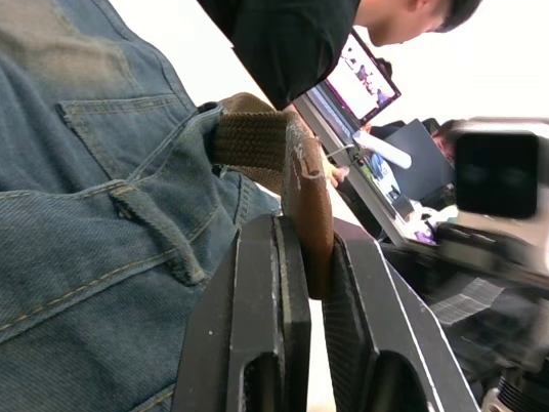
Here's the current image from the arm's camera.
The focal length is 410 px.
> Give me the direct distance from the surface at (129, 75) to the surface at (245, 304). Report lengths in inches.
10.2 in
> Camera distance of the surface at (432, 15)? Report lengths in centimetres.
86.7 cm
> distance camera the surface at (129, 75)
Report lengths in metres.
0.280 m
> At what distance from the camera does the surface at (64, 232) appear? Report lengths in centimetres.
13.8 cm
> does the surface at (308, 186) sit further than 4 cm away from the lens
Yep
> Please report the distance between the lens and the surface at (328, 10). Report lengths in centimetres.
78.6 cm
